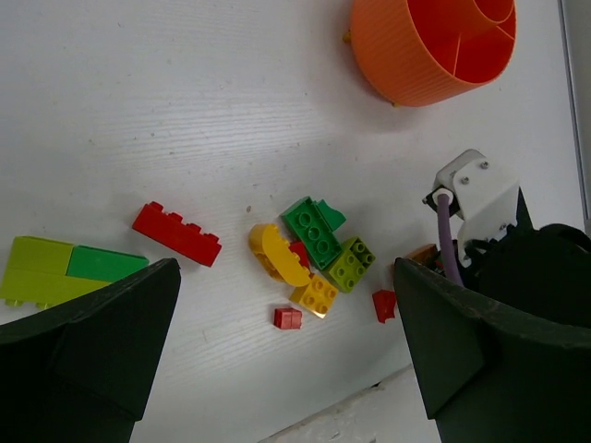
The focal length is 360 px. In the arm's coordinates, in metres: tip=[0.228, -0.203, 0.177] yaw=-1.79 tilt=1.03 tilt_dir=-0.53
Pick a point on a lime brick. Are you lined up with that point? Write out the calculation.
Lime brick: pixel (33, 254)
Spot straight below the gripper: (206, 259)
Gap right in the image: about -0.108 m
Gap up in the image: about 0.005 m
Image right, in the arm's axes = (cos(yaw), sin(yaw)) = (cos(-1.79), sin(-1.79)) = (-0.217, -0.976)
Image up, in the arm's axes = (-sin(yaw), cos(yaw)) = (0.976, -0.217)
Move = gap right * image right + gap up * image up = -0.108 * (-0.217, -0.976) + 0.005 * (0.976, -0.217) = (0.028, 0.104) m
Goal = tip + move = (0.228, -0.203) + (0.028, 0.104) = (0.256, -0.099) m
Length of the move = sqrt(0.028^2 + 0.104^2) = 0.108 m
Lined up (within 0.02 m)? 0.108 >= 0.02, so no
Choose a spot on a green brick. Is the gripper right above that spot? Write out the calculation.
Green brick: pixel (305, 221)
Spot straight below the gripper: (206, 259)
Gap right in the image: about 0.096 m
Gap up in the image: about 0.034 m
Image right, in the arm's axes = (cos(yaw), sin(yaw)) = (cos(-1.79), sin(-1.79)) = (-0.217, -0.976)
Image up, in the arm's axes = (-sin(yaw), cos(yaw)) = (0.976, -0.217)
Move = gap right * image right + gap up * image up = 0.096 * (-0.217, -0.976) + 0.034 * (0.976, -0.217) = (0.012, -0.101) m
Goal = tip + move = (0.228, -0.203) + (0.012, -0.101) = (0.240, -0.304) m
Length of the move = sqrt(0.012^2 + (-0.101)^2) = 0.102 m
Lined up (within 0.02 m)? 0.102 >= 0.02, so no
